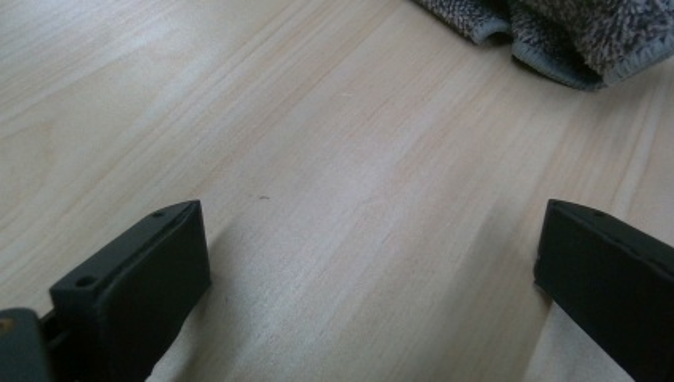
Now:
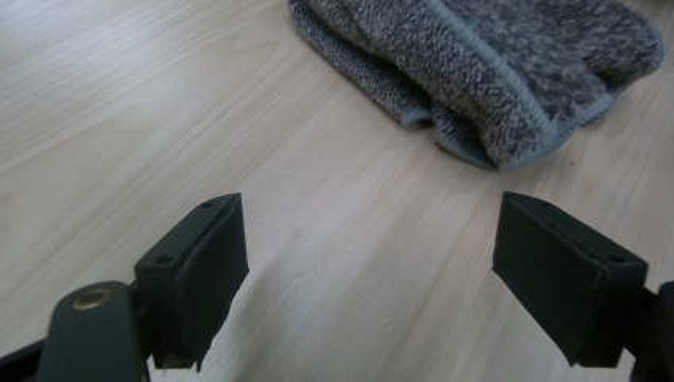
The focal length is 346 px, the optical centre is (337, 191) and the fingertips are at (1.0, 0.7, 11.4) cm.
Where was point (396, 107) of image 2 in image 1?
[467, 19]
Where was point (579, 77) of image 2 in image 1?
out of view
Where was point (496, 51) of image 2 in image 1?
out of view
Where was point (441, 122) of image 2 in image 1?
[524, 31]
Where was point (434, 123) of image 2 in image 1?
[514, 34]
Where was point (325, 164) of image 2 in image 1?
[387, 85]
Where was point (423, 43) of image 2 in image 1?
out of view
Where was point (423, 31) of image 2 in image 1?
out of view
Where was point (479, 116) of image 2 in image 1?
[579, 14]
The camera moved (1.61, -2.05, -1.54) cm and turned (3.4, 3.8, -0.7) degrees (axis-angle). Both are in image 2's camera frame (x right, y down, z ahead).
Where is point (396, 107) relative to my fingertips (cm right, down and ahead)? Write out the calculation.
Same point in image 1: (467, 19)
Lens distortion: small
Corrected for the turn = (467, 19) rotated by (-3.4, -3.8, 0.7) degrees = (440, 49)
Disparity in y = 49 - 107 = -58 px
Pixels from centre = 49 - 191 = -142 px
Depth = (focal length * move down - pixels from centre * move ahead) / disparity = (346 * (-2.05) - (-142) * (-1.54)) / (-58) = (-709.3 - 218.68) / (-58) = -927.98 / (-58) = 16.0 cm
Right of the camera = (x - centre x) * depth / focal length = (396 - 337) * 16.0 / 346 = 2.7 cm
Down from the camera = (y - centre y) * depth / focal length = (107 - 191) * 16.0 / 346 = -3.9 cm
From the fingertips = (right, down, depth) - fingertips = (2.7, -3.9, 16.0) - (1.0, 0.7, 11.4) = (1.7, -4.6, 4.6) cm
Would closing now pinch that exact spot? no
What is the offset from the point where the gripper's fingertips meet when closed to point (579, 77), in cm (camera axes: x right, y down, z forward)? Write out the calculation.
Same point in image 1: out of view, so can't triangulate
Depth by eye: about 12.6 cm
Right of the camera = (x - centre x) * depth / focal length = (579 - 337) * 12.6 / 346 = 8.8 cm
Down from the camera = (y - centre y) * depth / focal length = (77 - 191) * 12.6 / 346 = -4.2 cm
From the fingertips = (right, down, depth) - fingertips = (8.8, -4.2, 12.6) - (1.0, 0.7, 11.4) = (7.8, -4.9, 1.2) cm
Would closing now pinch that exact spot? no
